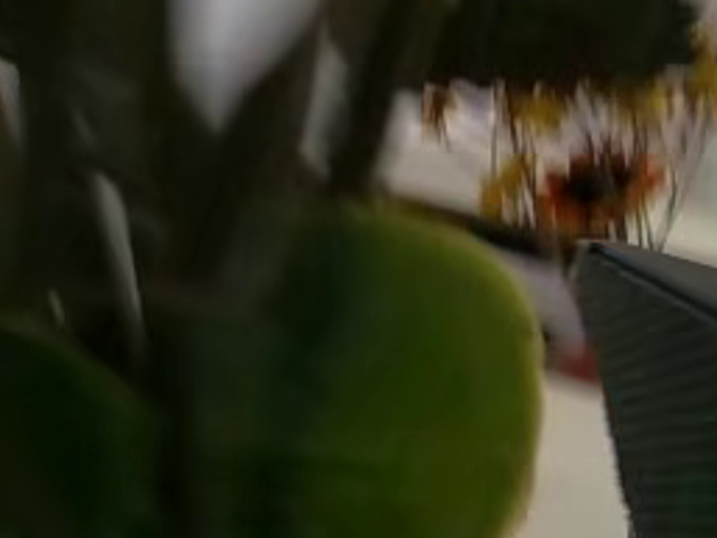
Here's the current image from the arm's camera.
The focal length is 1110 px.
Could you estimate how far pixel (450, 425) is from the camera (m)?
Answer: 0.084 m
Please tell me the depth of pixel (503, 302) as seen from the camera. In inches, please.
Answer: 3.4 in
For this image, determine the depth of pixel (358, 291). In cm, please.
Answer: 8.2 cm
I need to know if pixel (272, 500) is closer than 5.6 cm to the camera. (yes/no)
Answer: no
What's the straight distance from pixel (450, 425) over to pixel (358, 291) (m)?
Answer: 0.012 m
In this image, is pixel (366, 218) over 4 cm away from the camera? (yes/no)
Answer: yes
